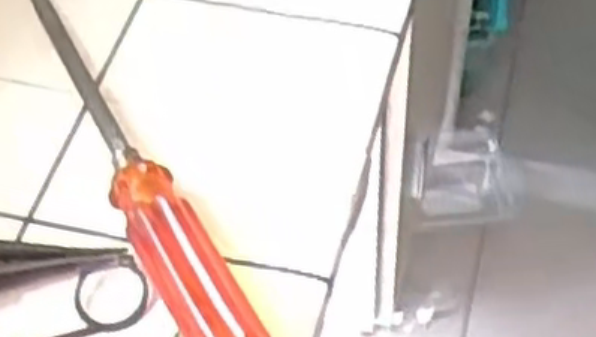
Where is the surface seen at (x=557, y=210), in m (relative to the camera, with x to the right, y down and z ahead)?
(0.306, 0.050, 1.198)

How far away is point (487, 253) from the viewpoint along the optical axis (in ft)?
3.812

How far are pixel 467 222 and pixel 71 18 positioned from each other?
81.9cm

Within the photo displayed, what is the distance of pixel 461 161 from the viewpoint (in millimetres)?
1238

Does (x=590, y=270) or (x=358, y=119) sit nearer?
(x=358, y=119)

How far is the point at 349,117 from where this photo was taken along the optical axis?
1.391 feet

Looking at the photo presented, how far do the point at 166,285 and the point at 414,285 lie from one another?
832 mm

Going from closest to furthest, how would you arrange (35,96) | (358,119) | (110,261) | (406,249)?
(110,261), (35,96), (358,119), (406,249)

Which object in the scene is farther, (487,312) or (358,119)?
(487,312)

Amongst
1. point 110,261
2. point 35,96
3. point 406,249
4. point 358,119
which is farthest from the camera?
point 406,249

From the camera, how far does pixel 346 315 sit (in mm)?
1089

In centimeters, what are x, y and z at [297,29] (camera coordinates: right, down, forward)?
(0.0, -5.5, 40.3)

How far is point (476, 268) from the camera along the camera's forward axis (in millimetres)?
1156

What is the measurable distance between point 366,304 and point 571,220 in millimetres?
283

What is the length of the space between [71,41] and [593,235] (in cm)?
91.5

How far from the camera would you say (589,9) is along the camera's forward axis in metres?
1.542

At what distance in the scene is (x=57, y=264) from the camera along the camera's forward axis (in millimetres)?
336

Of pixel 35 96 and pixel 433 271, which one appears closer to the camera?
pixel 35 96

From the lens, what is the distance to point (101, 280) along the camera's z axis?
13.25 inches

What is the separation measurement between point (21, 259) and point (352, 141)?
15.1cm

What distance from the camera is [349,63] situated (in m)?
0.409

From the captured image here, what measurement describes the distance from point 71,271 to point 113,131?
0.051 meters

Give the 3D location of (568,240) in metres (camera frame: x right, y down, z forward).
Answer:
(0.314, 0.084, 1.180)
